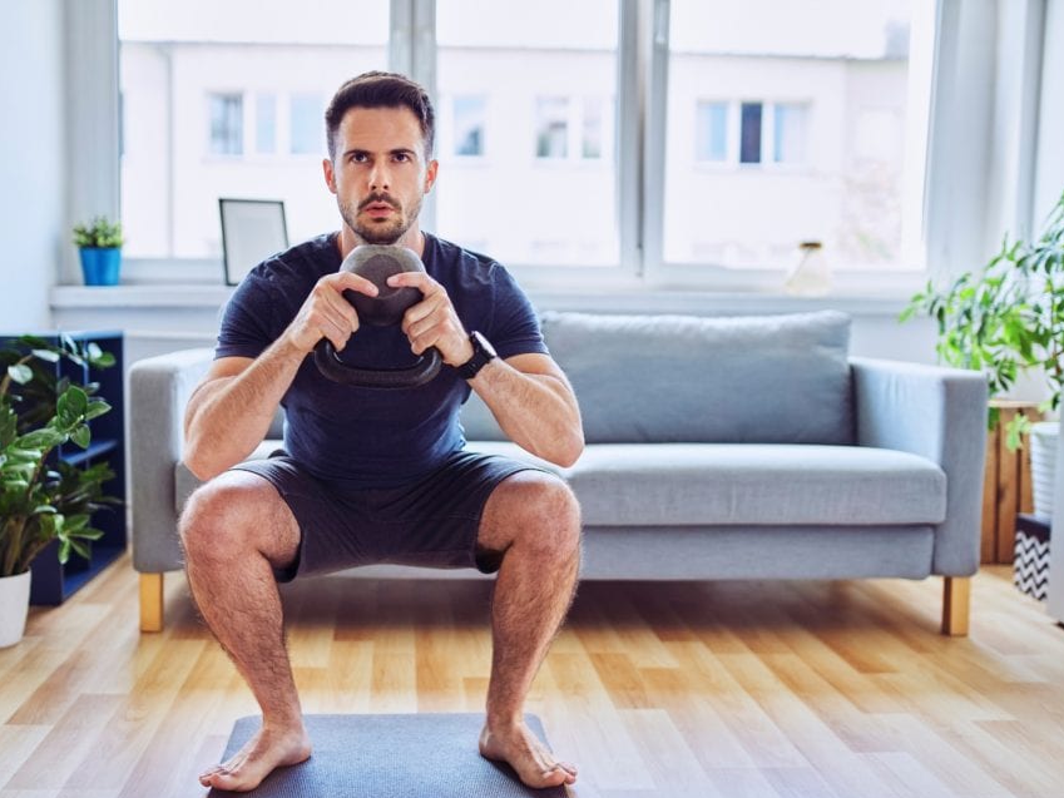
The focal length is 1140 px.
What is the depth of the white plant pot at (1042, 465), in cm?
315.4
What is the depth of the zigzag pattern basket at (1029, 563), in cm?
309.0
